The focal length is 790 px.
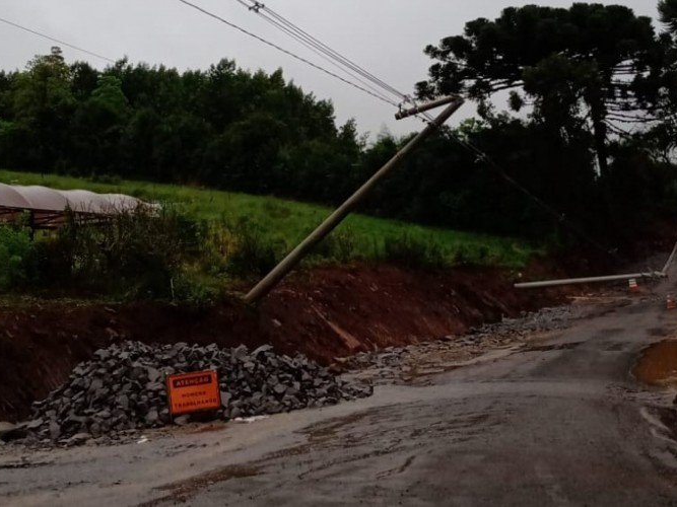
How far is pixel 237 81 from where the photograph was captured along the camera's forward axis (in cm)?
7567

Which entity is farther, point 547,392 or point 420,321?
point 420,321

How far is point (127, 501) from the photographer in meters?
8.57

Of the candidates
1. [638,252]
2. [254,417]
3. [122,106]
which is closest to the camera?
[254,417]

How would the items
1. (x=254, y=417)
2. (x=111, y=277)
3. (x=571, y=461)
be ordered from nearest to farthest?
(x=571, y=461), (x=254, y=417), (x=111, y=277)

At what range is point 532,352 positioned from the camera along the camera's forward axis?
2411 cm

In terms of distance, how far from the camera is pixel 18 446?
515 inches

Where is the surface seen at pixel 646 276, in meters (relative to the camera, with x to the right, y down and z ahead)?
(9.56, 0.71, 24.47)

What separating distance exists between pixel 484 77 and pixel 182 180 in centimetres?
2276

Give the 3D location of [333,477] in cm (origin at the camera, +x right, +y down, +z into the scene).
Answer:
(-6, 264, 934)

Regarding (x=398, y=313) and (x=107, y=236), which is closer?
(x=107, y=236)

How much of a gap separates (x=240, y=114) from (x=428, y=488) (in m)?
65.5

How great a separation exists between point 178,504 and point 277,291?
17484 millimetres

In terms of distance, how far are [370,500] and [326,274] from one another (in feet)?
70.5

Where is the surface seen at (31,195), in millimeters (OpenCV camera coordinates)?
(-11060, -2106, 28654)

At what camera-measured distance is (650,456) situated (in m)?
9.86

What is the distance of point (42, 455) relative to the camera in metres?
12.1

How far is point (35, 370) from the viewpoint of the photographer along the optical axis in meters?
16.3

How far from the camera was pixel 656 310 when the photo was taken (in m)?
33.2

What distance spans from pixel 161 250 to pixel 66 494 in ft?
39.7

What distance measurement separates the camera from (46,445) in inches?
516

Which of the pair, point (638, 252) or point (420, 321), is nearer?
point (420, 321)

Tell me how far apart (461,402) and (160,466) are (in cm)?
658
